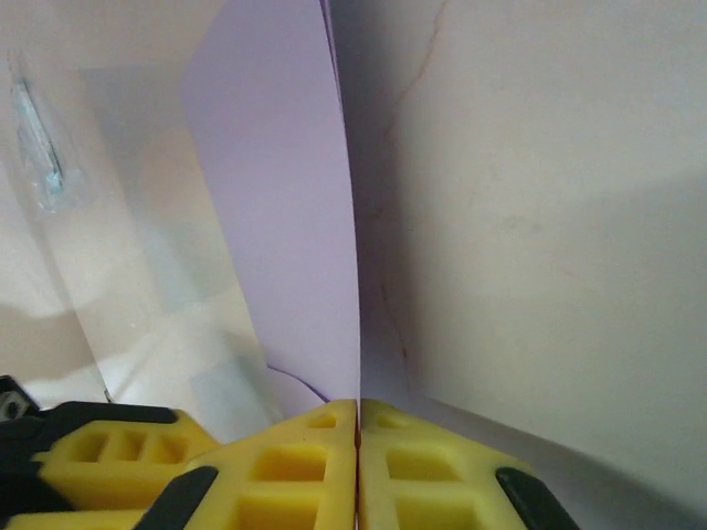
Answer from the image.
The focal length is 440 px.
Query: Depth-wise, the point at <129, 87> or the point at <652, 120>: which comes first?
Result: the point at <652, 120>
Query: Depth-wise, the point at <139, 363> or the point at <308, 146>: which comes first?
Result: the point at <308, 146>
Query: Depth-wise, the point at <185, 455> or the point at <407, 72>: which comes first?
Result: the point at <407, 72>
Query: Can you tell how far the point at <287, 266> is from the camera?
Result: 13.1 cm
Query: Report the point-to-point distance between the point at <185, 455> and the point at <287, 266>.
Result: 7.1 cm
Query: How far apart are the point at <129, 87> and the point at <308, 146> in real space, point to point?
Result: 11.9 cm
